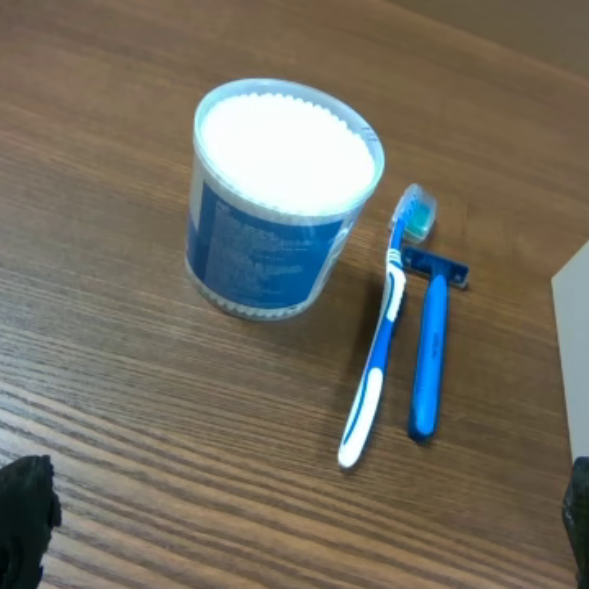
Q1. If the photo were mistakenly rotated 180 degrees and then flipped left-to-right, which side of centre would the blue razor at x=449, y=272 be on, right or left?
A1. right

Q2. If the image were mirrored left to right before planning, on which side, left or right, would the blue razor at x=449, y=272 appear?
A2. left

